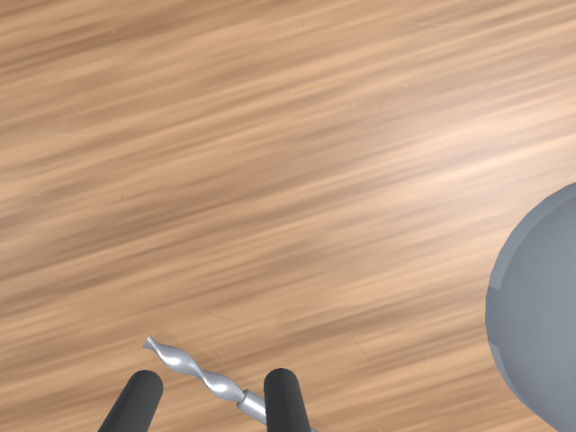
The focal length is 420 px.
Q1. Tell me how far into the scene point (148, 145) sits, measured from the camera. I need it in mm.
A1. 162 mm

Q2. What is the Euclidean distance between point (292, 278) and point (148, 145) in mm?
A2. 78 mm

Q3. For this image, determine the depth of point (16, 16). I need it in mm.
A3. 153 mm

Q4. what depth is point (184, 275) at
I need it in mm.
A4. 167 mm

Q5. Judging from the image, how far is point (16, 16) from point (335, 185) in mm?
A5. 139 mm

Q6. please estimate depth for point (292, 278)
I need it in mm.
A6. 171 mm

